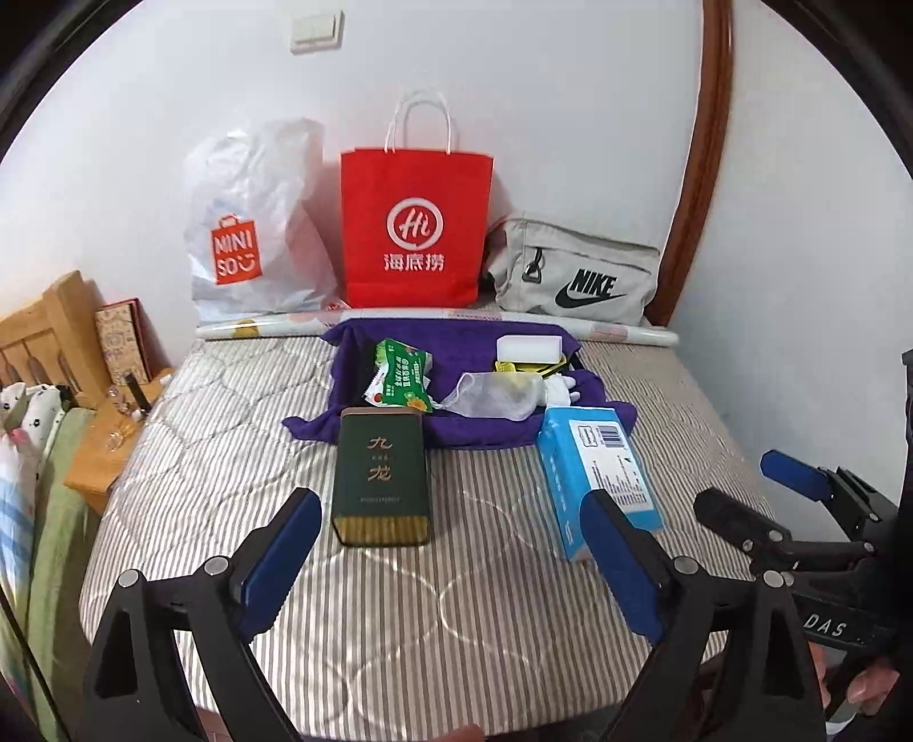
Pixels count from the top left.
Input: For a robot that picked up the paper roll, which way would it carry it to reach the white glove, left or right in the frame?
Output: Right
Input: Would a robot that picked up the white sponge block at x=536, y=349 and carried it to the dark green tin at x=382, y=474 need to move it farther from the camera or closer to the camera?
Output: Closer
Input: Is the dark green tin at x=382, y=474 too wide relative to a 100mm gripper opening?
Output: No
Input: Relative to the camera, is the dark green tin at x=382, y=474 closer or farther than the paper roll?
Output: Closer
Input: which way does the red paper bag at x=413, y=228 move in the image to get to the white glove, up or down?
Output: Down
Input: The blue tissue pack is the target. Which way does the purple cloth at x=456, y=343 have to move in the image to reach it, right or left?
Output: Right
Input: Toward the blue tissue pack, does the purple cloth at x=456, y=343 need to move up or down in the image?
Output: Down
